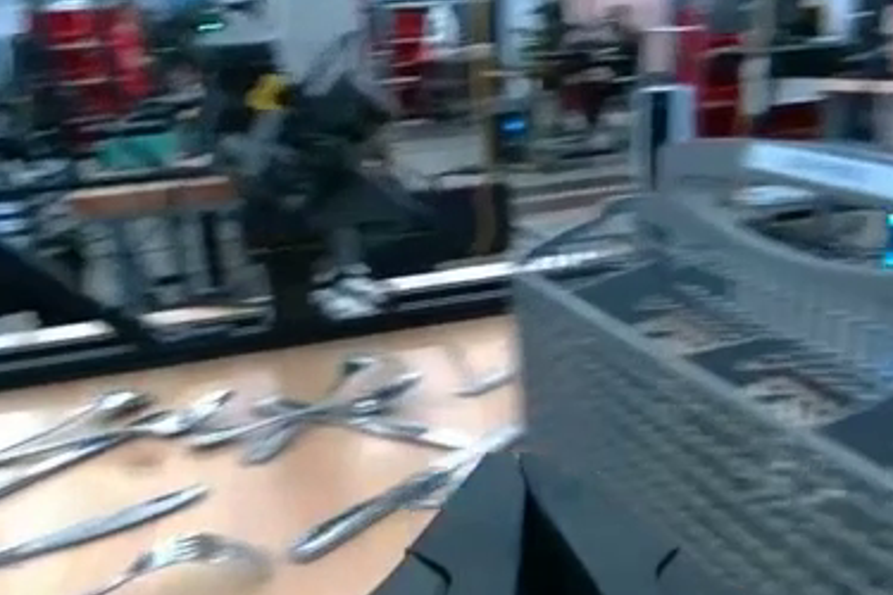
To centre the fork at (201, 548) in a zoomed-in view, which direction should the image itself be dragged, left or right?

right

If the fork at (201, 548) and the knife at (413, 489) were packed in a box in reverse order from how the photo shows them, which side would the knife at (413, 489) be on, right or left?

left

